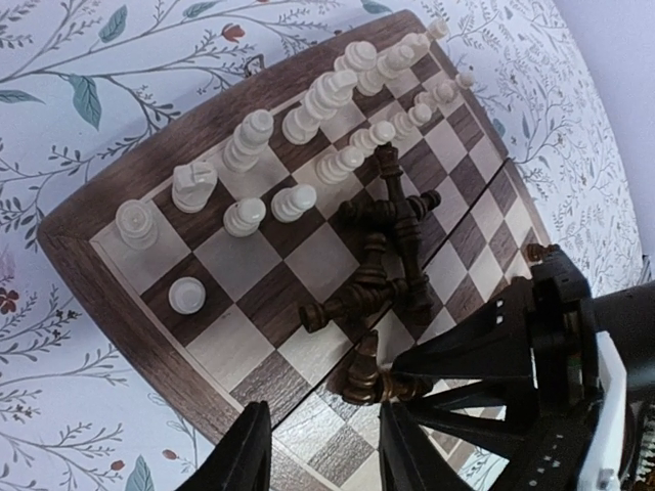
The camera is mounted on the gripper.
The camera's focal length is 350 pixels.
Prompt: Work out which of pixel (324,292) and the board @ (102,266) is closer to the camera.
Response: The board @ (102,266), by the look of it.

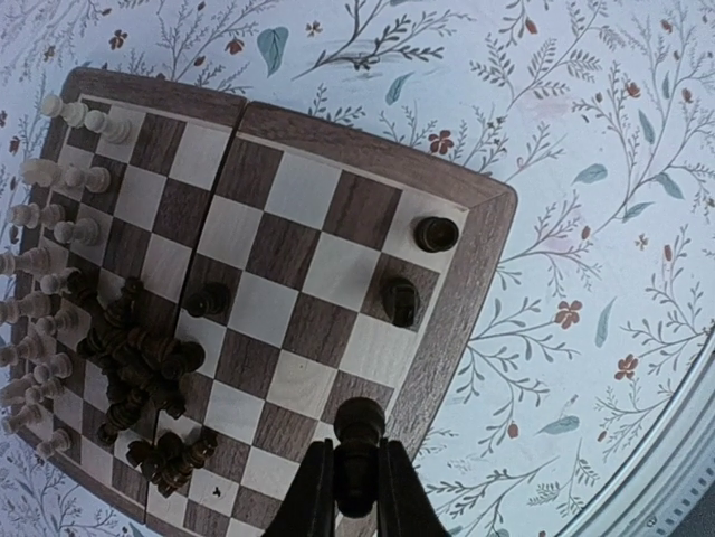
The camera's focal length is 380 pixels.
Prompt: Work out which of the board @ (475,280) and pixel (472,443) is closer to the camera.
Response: The board @ (475,280), by the look of it.

